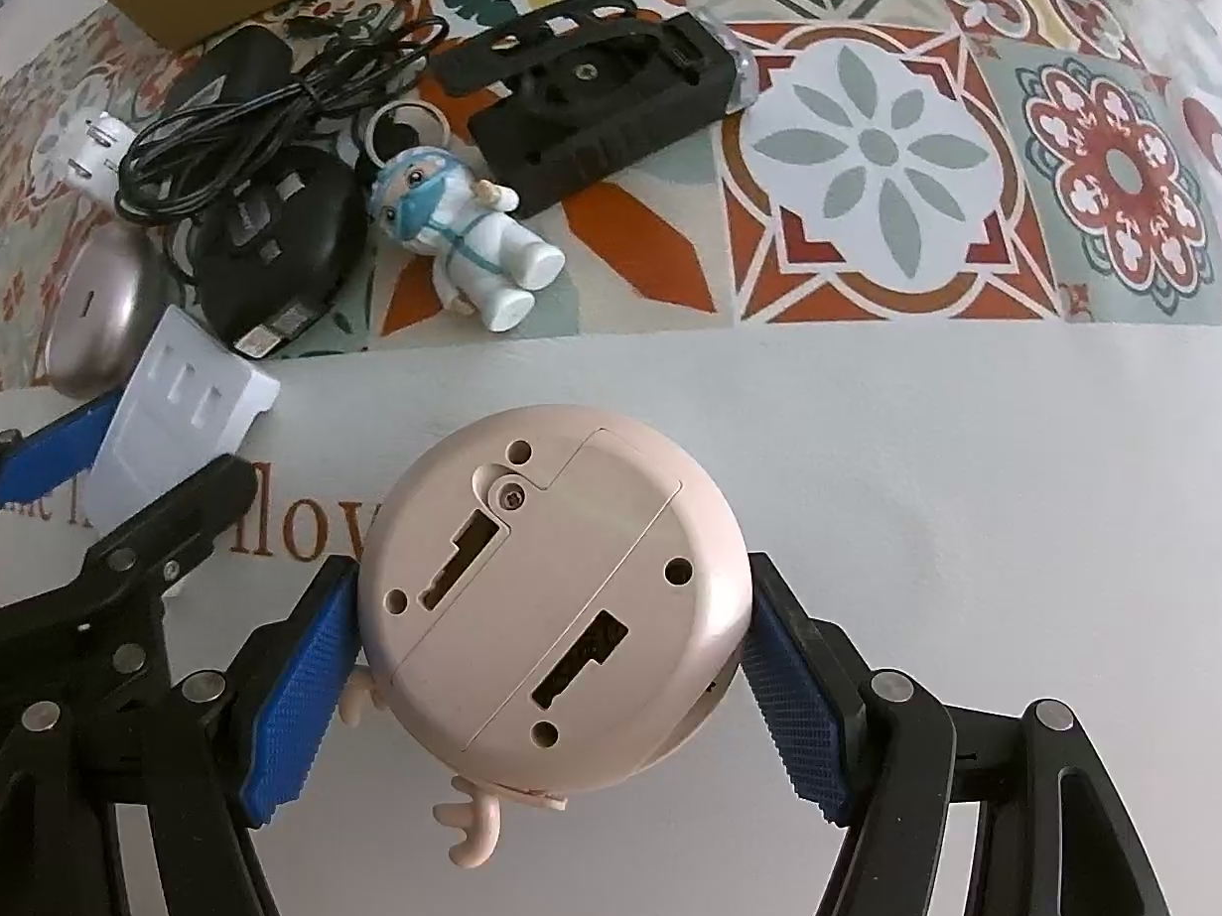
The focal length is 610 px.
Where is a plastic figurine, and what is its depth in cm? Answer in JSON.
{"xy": [435, 206], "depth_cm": 13.2}
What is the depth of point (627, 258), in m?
0.14
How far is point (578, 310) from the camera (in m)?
0.14
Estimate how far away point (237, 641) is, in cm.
14.9
